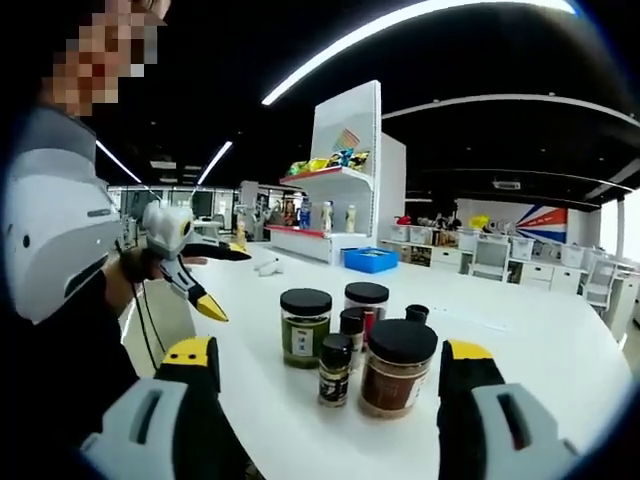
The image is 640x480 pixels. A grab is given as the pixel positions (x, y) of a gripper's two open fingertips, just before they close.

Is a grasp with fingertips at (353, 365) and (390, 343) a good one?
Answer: No

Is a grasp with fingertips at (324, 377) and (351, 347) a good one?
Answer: Yes

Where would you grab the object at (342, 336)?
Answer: [[313, 373], [358, 349]]

